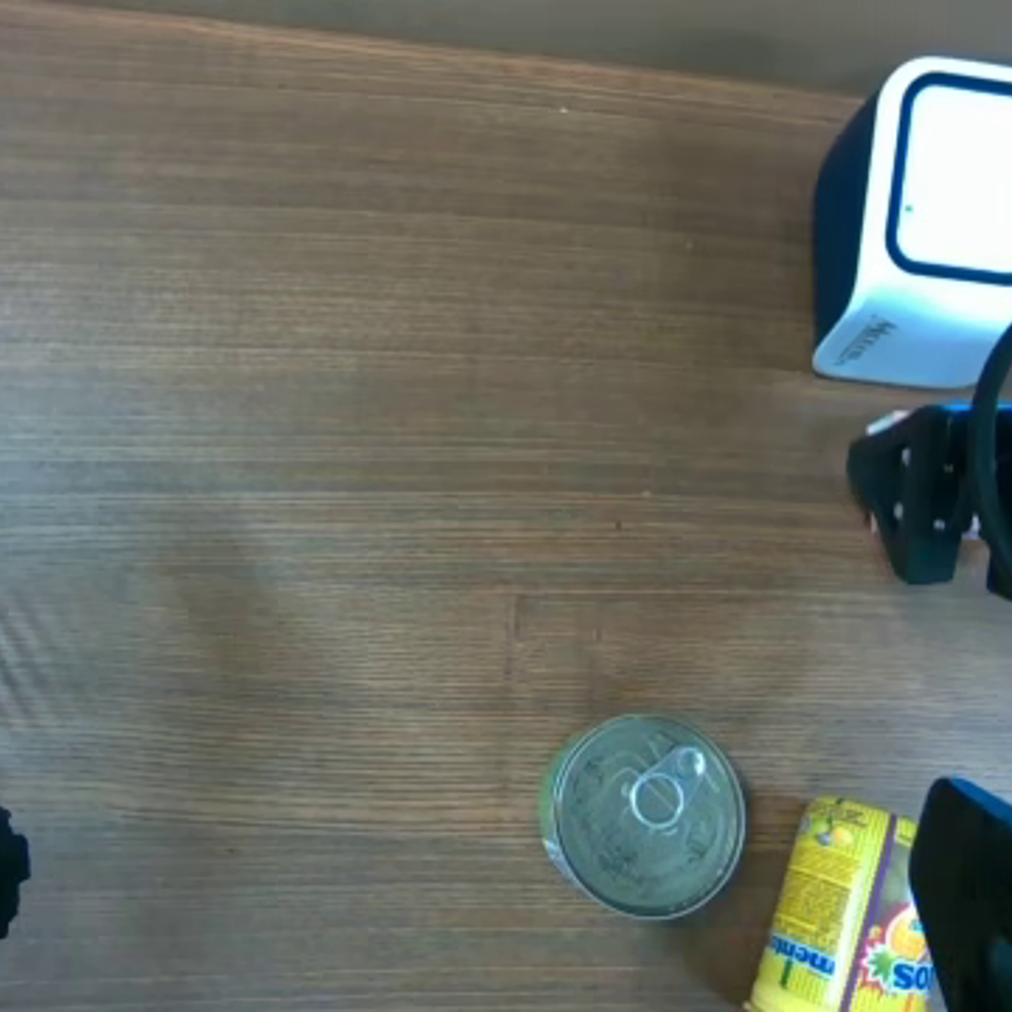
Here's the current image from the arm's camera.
Across, is the can at <642, 799> bigger than 3.6 cm?
Yes.
Need depth of the can at <642, 799> from the camera. (in cm)
34.8 cm.
